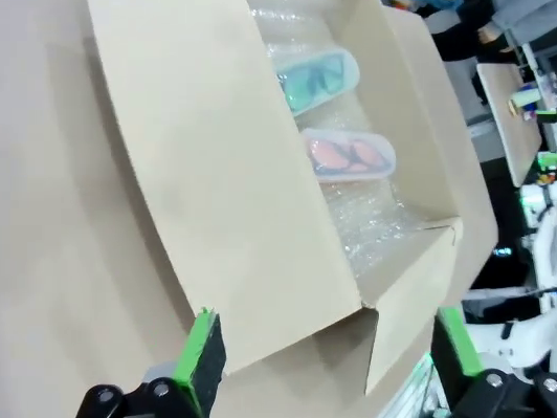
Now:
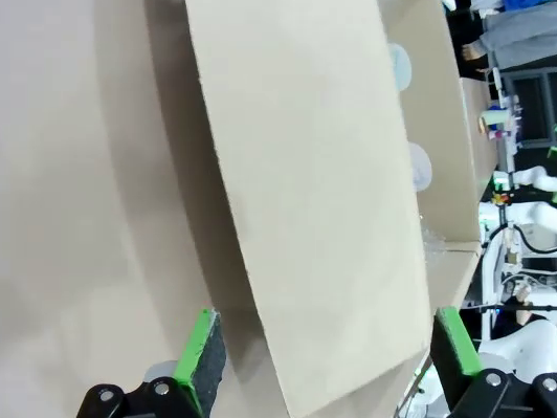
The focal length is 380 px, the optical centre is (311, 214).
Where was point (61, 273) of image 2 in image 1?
[44, 257]
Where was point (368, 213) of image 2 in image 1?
[262, 195]
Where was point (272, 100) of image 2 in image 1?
[168, 123]
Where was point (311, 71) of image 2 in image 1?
[197, 95]
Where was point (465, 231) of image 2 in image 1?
[444, 208]
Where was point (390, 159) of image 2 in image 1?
[279, 149]
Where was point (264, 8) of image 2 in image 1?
[156, 59]
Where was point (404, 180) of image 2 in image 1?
[297, 164]
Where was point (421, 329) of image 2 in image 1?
[342, 294]
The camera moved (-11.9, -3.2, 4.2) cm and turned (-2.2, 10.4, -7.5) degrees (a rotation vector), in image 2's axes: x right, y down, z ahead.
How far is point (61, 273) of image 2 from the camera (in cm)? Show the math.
Match in image 1: (44, 257)
Lens distortion: too large to triangulate
Depth by eye ≈ 14.9 cm
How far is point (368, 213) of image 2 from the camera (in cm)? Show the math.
Match in image 1: (262, 195)
Lens distortion: small
Without the rotation = (262, 195) rotated by (2.2, -10.4, 7.5) degrees = (193, 168)
Shift in x = 193 - 368 = -175 px
Pixels from centre = 193 - 311 = -118 px
Depth = (focal length · move right - pixels from centre · move ahead) / shift = (380 · (-11.9) - (-118) · 4.2) / (-175) = (-4522 - (-495.6)) / (-175) = -4026.4 / (-175) = 23.0 cm
